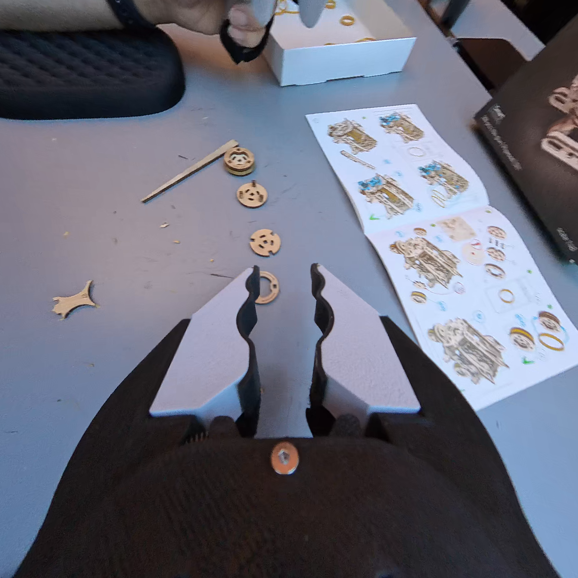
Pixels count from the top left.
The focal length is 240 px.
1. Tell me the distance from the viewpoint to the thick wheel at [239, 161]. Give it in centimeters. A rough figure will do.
22cm
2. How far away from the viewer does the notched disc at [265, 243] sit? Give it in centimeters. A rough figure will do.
20cm
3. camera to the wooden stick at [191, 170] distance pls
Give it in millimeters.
212mm
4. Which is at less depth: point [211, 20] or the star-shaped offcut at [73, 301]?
the star-shaped offcut at [73, 301]
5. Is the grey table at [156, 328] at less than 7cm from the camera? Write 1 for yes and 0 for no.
0
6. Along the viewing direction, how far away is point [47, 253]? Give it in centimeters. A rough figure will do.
17cm
